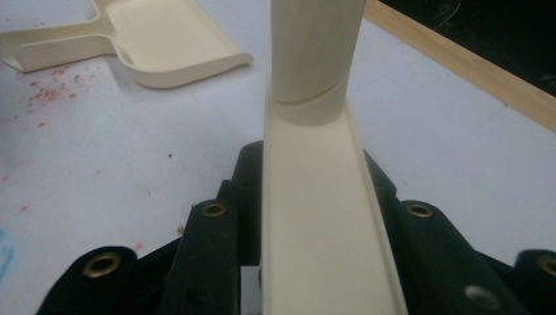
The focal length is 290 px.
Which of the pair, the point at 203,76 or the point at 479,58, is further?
the point at 479,58

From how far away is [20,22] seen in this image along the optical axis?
27.2cm

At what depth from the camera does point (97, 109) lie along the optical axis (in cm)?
21.4

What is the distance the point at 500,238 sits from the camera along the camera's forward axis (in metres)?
0.176

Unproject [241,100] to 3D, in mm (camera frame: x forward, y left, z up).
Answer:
(233, 29, 46)

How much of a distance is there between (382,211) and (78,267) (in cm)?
7.2

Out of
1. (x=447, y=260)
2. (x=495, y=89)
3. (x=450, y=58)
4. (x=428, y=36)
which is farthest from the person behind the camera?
(x=428, y=36)

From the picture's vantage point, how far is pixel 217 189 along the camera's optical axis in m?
0.180

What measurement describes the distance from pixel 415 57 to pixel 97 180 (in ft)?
1.003

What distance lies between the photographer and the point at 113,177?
17.9 centimetres

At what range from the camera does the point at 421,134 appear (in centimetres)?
22.6

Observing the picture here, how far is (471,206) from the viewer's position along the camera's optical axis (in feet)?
0.616

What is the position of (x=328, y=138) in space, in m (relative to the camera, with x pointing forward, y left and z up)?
(0.095, -0.017, 0.006)

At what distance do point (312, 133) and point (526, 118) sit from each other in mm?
258

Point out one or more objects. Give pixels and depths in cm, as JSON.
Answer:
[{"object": "dustpan", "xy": [163, 40], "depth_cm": 27.5}]

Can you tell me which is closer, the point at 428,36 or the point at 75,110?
the point at 75,110

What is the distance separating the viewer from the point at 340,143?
0.093m

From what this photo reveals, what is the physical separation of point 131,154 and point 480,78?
349mm
